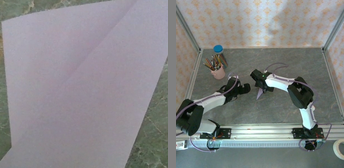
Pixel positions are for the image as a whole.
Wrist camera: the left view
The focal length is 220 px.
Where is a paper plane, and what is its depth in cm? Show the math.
Position in the image: (83, 119)
Opposite edges: (5, 69), (141, 121)
Span in pixels = √((141 − 5)² + (121 − 69)²) = 146 px
True span ≈ 7.4 cm
Depth = focal length × true span ÷ span in pixels = 220 × 7.4 ÷ 146 = 11.2 cm
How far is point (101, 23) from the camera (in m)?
0.108
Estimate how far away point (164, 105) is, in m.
0.108
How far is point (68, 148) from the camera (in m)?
0.111
